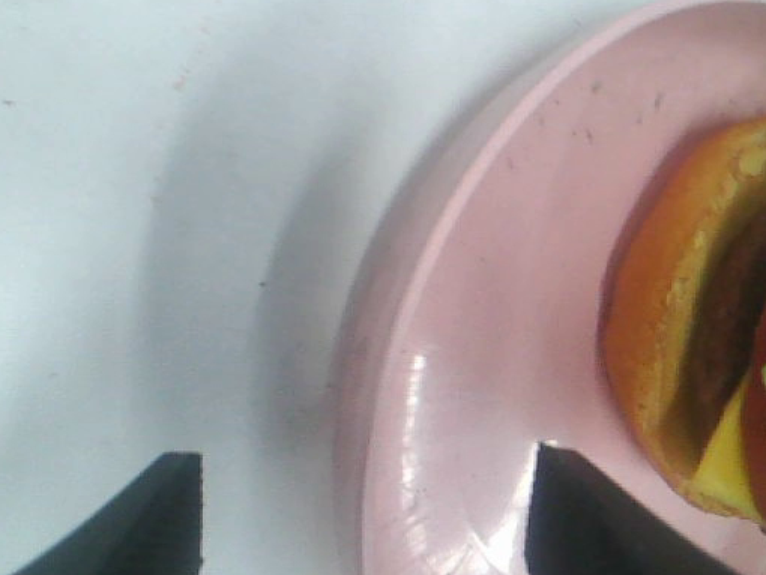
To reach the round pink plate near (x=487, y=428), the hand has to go right.
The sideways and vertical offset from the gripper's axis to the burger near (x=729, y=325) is 8.1 centimetres to the right and 0.9 centimetres up.
